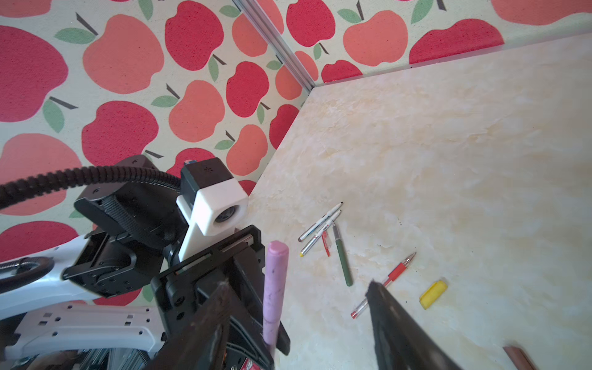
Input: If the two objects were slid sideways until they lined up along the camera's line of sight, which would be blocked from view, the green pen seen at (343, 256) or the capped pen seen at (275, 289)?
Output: the green pen
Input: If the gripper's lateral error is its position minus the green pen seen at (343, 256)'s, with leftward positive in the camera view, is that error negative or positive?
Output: positive
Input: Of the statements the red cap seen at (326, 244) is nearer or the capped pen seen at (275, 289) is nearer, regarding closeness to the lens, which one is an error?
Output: the red cap is nearer
